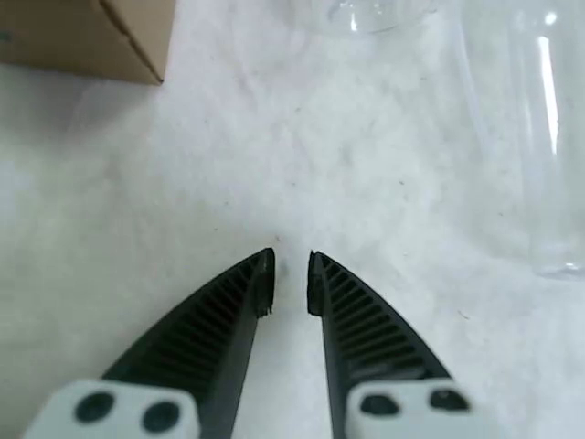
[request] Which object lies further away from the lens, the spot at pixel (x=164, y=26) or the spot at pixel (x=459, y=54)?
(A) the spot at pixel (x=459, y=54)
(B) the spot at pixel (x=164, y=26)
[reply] A
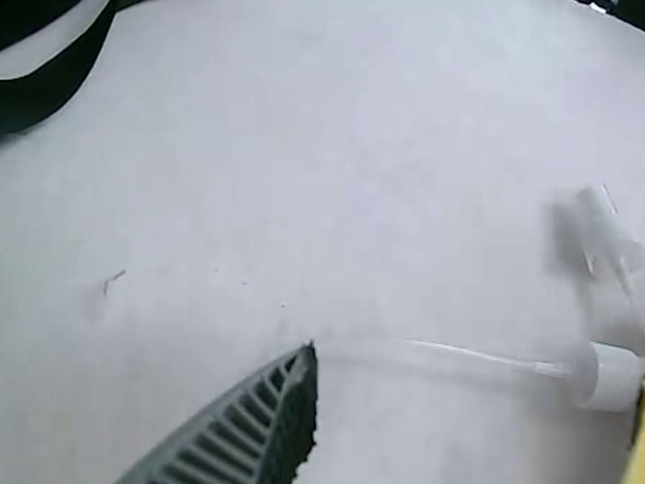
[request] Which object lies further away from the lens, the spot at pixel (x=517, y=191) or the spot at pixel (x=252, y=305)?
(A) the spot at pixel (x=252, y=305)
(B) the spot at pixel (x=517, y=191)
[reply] B
